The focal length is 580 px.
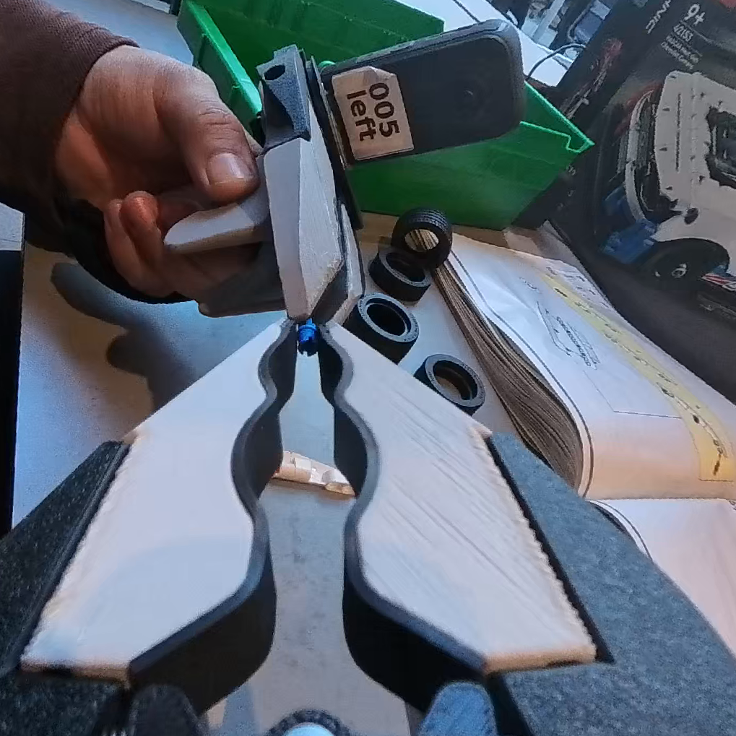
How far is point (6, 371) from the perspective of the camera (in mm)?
335

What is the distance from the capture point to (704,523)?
0.363 metres

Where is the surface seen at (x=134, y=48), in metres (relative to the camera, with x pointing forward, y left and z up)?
(0.240, 0.100, 0.133)

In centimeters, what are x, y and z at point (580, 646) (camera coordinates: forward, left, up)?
(6.7, -2.3, -3.2)

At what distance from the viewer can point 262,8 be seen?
50.1 cm

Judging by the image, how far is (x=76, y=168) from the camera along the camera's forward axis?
243 millimetres

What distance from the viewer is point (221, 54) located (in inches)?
16.58

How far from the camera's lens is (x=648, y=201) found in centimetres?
56.4

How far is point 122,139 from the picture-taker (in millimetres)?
231

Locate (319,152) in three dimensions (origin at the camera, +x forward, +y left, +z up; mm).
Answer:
(192, 18, 70)

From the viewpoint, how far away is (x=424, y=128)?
0.890ft

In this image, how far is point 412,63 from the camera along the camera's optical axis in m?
0.254
